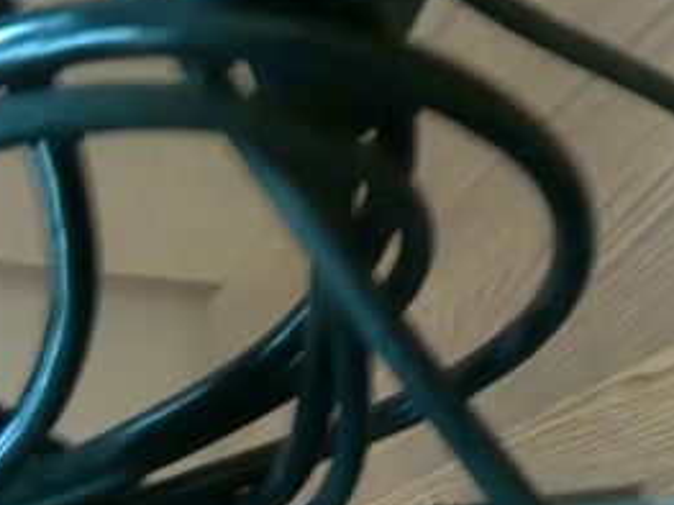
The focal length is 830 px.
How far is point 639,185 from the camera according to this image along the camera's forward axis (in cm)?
55.0

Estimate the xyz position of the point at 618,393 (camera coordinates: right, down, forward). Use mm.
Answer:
(193, 96, 544)

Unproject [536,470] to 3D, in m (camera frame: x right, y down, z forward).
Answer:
(0.151, 0.164, 0.604)

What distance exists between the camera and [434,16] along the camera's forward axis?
795mm

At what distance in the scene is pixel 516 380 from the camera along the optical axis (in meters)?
0.634

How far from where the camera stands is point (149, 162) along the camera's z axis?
0.944 metres

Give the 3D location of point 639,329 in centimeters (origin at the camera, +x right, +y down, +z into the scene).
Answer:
(20.3, 5.1, 53.5)

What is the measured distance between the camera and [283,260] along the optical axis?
40.35 inches

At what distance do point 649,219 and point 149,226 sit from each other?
67.5cm

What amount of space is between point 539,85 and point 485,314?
0.618 feet

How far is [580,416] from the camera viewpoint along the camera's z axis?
57.1 cm

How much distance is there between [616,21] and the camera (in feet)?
1.920

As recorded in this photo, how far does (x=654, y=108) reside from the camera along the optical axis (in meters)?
0.544

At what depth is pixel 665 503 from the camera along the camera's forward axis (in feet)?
1.639
